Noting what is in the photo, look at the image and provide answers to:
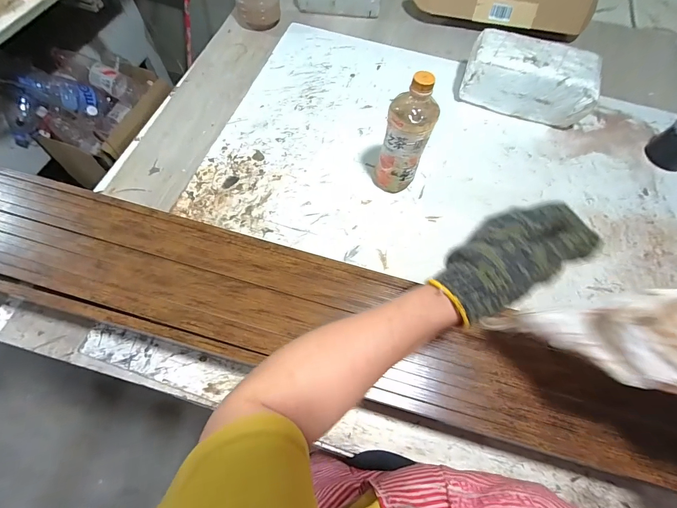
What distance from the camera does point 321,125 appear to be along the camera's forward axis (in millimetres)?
655

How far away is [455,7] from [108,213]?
3.010 feet

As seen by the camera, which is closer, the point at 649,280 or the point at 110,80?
the point at 649,280

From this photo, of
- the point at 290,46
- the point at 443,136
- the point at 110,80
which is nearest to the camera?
the point at 443,136

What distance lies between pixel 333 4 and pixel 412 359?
876 millimetres

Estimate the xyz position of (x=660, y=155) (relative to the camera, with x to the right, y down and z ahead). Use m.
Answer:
(0.632, -0.193, 0.627)

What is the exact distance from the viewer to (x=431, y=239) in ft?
1.779

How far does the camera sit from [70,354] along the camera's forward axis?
1.482 feet

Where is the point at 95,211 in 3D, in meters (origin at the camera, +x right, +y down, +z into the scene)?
(-0.339, -0.060, 0.446)

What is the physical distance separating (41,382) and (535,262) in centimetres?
174.9

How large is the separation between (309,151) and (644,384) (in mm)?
564

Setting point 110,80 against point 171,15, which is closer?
point 110,80

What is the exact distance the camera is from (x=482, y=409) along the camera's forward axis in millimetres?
355

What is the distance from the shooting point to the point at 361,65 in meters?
0.741

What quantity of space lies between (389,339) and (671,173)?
75.5 cm

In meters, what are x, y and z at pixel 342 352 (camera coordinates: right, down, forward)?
(0.003, 0.079, 0.256)

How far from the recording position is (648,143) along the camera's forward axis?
0.668m

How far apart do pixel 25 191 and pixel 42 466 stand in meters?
1.319

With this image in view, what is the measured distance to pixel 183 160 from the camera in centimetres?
60.3

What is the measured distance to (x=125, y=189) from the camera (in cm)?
57.0

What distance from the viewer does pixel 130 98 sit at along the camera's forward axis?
124.7 cm

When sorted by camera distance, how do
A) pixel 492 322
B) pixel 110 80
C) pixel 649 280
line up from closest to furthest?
pixel 492 322 < pixel 649 280 < pixel 110 80

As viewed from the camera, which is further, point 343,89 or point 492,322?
point 343,89
